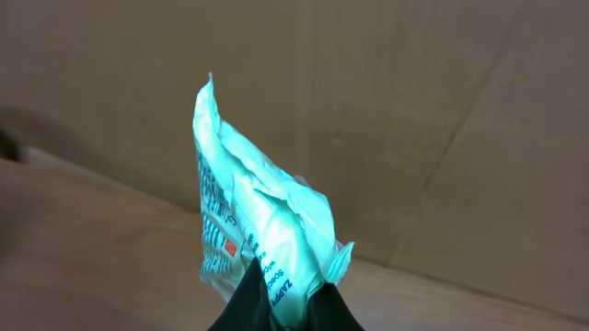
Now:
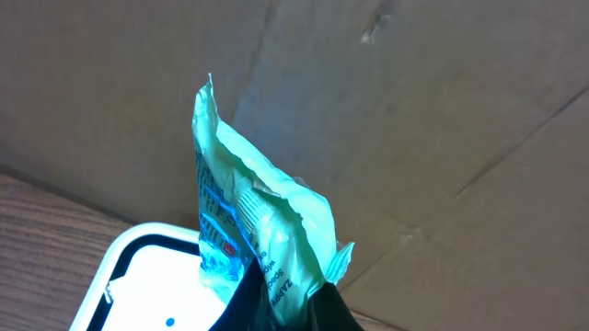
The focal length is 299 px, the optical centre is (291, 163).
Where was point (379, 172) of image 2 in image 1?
[372, 193]
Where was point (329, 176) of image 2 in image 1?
[349, 198]
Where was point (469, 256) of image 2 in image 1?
[452, 230]
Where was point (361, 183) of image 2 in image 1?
[366, 199]
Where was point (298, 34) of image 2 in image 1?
[308, 146]
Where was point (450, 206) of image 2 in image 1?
[420, 205]
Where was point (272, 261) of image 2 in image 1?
moved
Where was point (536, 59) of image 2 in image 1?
[414, 140]
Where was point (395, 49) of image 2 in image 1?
[350, 145]
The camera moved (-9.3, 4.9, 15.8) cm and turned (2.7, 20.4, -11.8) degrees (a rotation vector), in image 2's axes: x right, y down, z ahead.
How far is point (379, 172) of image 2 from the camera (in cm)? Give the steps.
Same point in image 1: (372, 193)
Lens distortion: small
Without the rotation = (372, 193) rotated by (-2.7, -20.4, 11.8) degrees = (255, 211)
Parallax in x = 255 - 379 = -124 px
Pixels from centre = 255 - 291 = -36 px
Depth = (focal length · move right - pixels from centre · move ahead) / parallax = (299 · (-9.3) - (-36) · 15.8) / (-124) = (-2780.7 - (-568.8)) / (-124) = -2211.9 / (-124) = 17.8 cm
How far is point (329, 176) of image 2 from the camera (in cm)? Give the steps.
Same point in image 1: (349, 198)
Lens distortion: small
Without the rotation = (349, 198) rotated by (-2.7, -20.4, 11.8) degrees = (232, 213)
Parallax in x = 232 - 329 = -97 px
Pixels from centre = 232 - 291 = -59 px
Depth = (focal length · move right - pixels from centre · move ahead) / parallax = (299 · (-9.3) - (-59) · 15.8) / (-97) = (-2780.7 - (-932.2)) / (-97) = -1848.5 / (-97) = 19.1 cm
